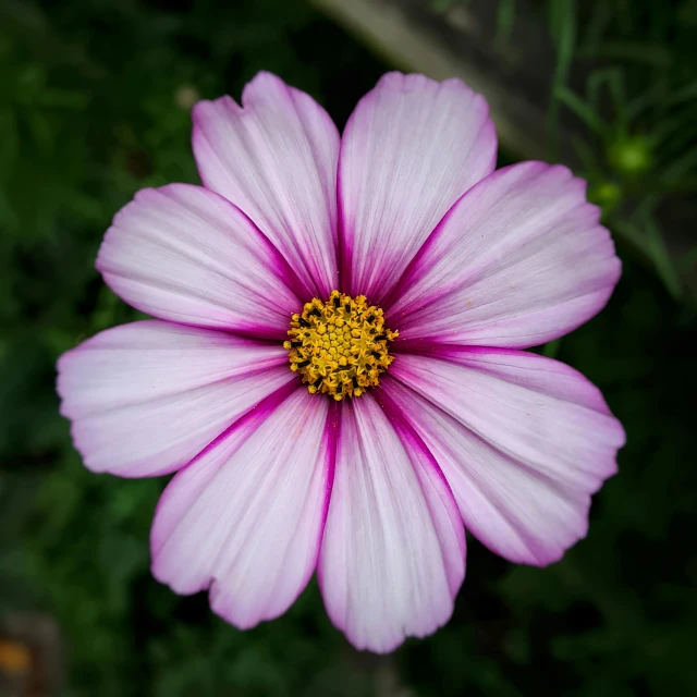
Input: Estimate the distance that separates the flower petal at column 388, row 534 and the flower disc florets at column 340, row 345.
Output: About 2.5 centimetres
Input: What's the length of the vector from the flower at column 358, row 356 to pixel column 218, row 478?
Output: About 2.4 centimetres
Input: What's the depth of the flower disc florets in this frame?
Output: About 14.7 centimetres
Input: depth of the flower petal at column 388, row 534
Output: About 14.2 centimetres
Input: Please report the distance between the lens and pixel column 383, row 110.
Output: About 14.1 centimetres
Input: For this image, is the flower at column 358, row 356 less than 10 centimetres away from the camera?
Output: No
